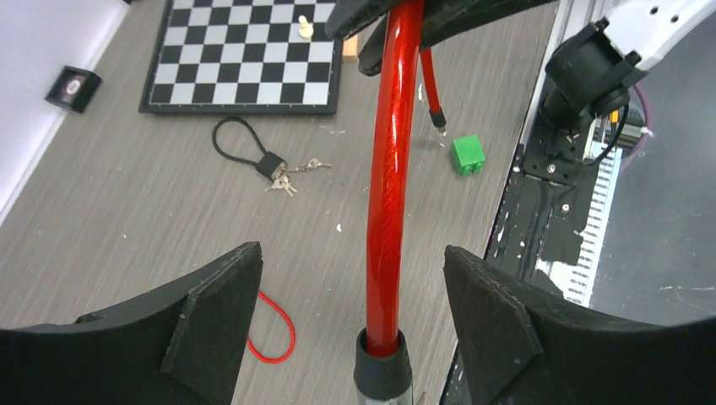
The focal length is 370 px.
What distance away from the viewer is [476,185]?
0.493 m

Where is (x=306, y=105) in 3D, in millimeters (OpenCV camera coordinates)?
(-76, -144, 534)

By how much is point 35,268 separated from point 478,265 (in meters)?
0.680

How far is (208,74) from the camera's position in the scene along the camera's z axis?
0.569 m

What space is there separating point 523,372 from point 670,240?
0.506 meters

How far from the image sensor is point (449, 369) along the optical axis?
0.440m

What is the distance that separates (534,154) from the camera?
1.590 feet

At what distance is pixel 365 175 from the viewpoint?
51.5 centimetres

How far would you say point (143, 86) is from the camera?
605 mm

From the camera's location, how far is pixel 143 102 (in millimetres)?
570

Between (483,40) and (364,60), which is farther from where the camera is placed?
(483,40)

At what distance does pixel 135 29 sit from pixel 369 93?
1.456ft

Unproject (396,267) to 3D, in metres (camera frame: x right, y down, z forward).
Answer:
(0.013, 0.022, 0.128)

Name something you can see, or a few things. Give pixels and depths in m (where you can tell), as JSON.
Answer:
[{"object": "white pawn", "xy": [305, 29], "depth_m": 0.566}, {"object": "thick red cable lock", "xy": [389, 170]}, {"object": "small black padlock", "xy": [272, 165], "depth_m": 0.519}]

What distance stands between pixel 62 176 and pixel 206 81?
279 mm

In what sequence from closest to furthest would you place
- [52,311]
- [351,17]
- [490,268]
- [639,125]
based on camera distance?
1. [490,268]
2. [351,17]
3. [639,125]
4. [52,311]

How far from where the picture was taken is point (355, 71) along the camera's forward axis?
22.11 inches

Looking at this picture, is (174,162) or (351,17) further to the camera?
(174,162)
